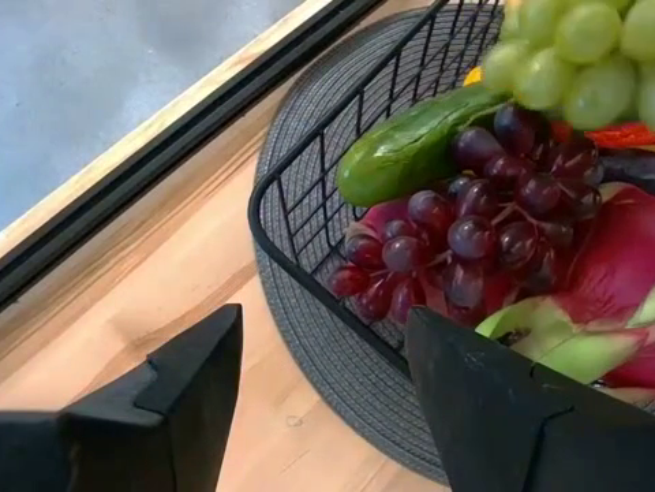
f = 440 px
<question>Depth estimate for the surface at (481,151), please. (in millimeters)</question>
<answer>204 millimeters</answer>
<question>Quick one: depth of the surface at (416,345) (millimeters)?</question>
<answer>100 millimeters</answer>
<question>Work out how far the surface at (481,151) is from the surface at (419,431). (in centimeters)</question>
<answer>17.9 centimeters</answer>
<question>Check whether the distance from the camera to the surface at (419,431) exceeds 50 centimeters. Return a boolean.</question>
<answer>false</answer>
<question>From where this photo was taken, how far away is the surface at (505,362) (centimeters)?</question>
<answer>7.7 centimeters</answer>
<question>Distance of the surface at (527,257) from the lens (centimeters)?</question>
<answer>18.3 centimeters</answer>
